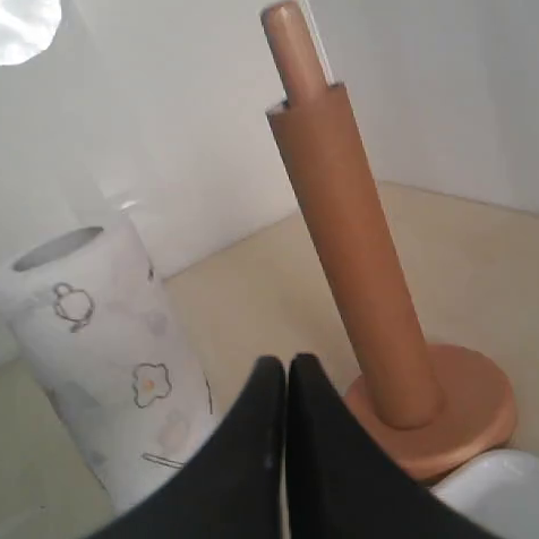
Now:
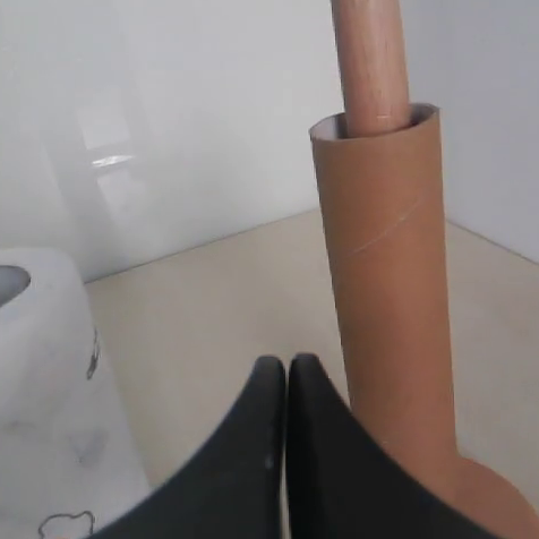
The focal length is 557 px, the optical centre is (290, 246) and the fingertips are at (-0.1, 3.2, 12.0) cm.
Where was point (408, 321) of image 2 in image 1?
[354, 223]
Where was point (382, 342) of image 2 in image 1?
[340, 241]
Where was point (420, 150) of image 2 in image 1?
[336, 107]
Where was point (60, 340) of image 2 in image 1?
[128, 260]
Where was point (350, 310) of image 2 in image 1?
[315, 221]
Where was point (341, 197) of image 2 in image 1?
[293, 149]
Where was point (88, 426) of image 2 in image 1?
[155, 310]
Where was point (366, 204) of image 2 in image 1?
[309, 149]
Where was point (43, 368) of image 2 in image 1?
[121, 272]
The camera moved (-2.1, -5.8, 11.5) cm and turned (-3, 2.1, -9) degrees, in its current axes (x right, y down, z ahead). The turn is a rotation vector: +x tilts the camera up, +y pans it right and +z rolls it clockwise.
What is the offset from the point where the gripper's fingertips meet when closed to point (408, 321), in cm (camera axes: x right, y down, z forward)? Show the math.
In image 1: (354, 223)
Lens distortion: small
Corrected for the turn = (354, 223) rotated by (3, -2.1, 9) degrees = (339, 203)
Parallax in y = 203 - 321 = -118 px
Pixels from centre = 203 - 246 = -43 px
Depth = (focal length * move down - pixels from centre * move ahead) / parallax = (557 * (-5.8) - (-43) * 11.5) / (-118) = (-3230.6 - (-494.5)) / (-118) = -2736.1 / (-118) = 23.2 cm
Right of the camera = (x - centre x) * depth / focal length = (408 - 290) * 23.2 / 557 = 4.9 cm
Down from the camera = (y - centre y) * depth / focal length = (321 - 246) * 23.2 / 557 = 3.1 cm
From the fingertips = (right, down, depth) - fingertips = (4.9, 3.1, 23.2) - (-0.1, 3.2, 12.0) = (5.0, -0.1, 11.2) cm
Between the fingers? no
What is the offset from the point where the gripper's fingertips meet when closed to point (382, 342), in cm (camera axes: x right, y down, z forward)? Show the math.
In image 1: (340, 241)
Lens distortion: small
Corrected for the turn = (340, 241) rotated by (3, -2.1, 9) degrees = (322, 218)
Parallax in y = 218 - 342 = -124 px
Pixels from centre = 218 - 246 = -28 px
Depth = (focal length * move down - pixels from centre * move ahead) / parallax = (557 * (-5.8) - (-28) * 11.5) / (-124) = (-3230.6 - (-322)) / (-124) = -2908.6 / (-124) = 23.5 cm
Right of the camera = (x - centre x) * depth / focal length = (382 - 290) * 23.5 / 557 = 3.9 cm
Down from the camera = (y - centre y) * depth / focal length = (342 - 246) * 23.5 / 557 = 4.1 cm
From the fingertips = (right, down, depth) - fingertips = (3.9, 4.1, 23.5) - (-0.1, 3.2, 12.0) = (4.0, 0.9, 11.5) cm
Between the fingers? no
